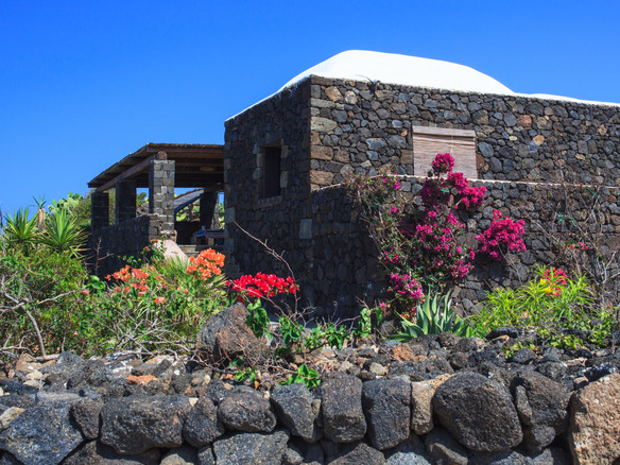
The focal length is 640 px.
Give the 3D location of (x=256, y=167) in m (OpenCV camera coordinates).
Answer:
(-0.96, -1.17, 11.53)

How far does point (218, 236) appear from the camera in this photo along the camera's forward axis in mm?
16283

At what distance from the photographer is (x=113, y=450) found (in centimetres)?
378

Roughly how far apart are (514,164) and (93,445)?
8649 mm

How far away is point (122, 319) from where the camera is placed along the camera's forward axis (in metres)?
5.58

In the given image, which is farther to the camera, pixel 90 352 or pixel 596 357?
pixel 90 352

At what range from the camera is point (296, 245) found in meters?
9.92

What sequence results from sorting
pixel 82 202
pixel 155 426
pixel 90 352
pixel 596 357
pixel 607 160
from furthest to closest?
pixel 82 202 → pixel 607 160 → pixel 90 352 → pixel 596 357 → pixel 155 426

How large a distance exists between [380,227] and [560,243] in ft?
8.56

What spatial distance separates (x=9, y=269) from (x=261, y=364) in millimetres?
2259

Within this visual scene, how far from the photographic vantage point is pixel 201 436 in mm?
3648

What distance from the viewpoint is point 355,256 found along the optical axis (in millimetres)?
8375

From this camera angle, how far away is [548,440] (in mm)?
3755

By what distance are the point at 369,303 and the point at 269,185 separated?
13.2 feet

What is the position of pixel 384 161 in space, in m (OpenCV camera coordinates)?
(1.16, -1.10, 9.91)

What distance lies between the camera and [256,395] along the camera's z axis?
12.5 feet

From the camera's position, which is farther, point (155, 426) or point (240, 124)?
point (240, 124)

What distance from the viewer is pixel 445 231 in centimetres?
777

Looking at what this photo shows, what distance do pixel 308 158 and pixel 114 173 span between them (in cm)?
985

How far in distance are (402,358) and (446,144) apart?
6.17 m

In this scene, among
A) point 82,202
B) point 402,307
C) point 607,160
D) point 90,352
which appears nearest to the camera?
point 90,352

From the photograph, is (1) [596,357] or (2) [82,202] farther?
(2) [82,202]

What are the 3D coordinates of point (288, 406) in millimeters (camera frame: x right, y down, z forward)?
(-123, 991, 3665)
